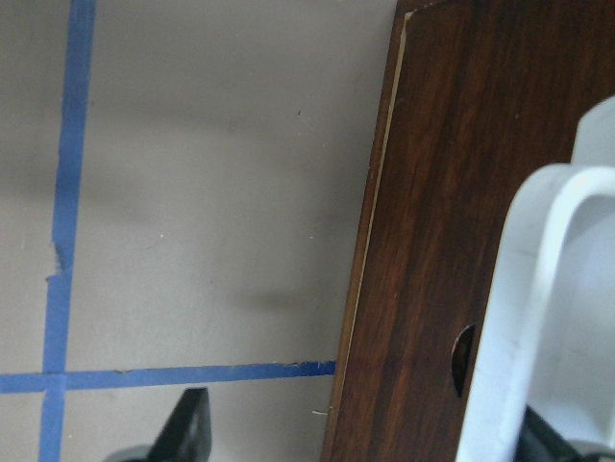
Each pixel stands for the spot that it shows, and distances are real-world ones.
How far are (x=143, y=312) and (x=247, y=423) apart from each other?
0.320 ft

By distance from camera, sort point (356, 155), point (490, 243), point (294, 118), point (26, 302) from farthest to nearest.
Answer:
1. point (356, 155)
2. point (294, 118)
3. point (26, 302)
4. point (490, 243)

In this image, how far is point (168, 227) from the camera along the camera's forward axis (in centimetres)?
22.9

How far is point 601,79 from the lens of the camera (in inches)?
5.80

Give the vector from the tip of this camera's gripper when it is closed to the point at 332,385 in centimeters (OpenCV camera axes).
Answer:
(0.2, 4.3, 13.2)

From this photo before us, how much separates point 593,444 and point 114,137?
0.23 meters

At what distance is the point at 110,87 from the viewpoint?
206mm

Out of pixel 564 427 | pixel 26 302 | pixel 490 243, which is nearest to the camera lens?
pixel 564 427

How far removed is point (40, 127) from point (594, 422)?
24.8 cm

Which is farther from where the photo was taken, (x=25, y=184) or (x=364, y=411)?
(x=364, y=411)

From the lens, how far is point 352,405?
0.879 feet

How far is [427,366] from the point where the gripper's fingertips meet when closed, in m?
0.07

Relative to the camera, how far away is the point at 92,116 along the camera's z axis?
0.20 meters

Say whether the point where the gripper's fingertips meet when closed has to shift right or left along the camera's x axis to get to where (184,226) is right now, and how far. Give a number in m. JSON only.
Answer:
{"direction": "left", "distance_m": 0.078}

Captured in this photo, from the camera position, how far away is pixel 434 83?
8.82 inches

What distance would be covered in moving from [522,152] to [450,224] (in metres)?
0.05

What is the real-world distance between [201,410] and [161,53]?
16.4 cm

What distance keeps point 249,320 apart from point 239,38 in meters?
0.15

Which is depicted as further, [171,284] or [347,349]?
[347,349]

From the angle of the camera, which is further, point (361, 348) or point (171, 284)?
point (361, 348)

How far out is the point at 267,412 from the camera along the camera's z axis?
0.28m

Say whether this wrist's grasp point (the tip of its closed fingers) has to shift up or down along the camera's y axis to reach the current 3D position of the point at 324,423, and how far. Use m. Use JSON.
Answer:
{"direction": "down", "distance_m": 0.070}

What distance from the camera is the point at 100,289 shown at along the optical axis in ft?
0.72

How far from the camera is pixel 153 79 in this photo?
212 millimetres

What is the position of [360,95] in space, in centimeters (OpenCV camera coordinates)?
(2.8, -7.8, 26.0)

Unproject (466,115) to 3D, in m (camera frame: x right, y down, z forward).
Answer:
(0.070, -0.051, 0.202)

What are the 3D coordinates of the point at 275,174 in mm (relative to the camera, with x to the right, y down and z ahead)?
(-21, -30, 248)
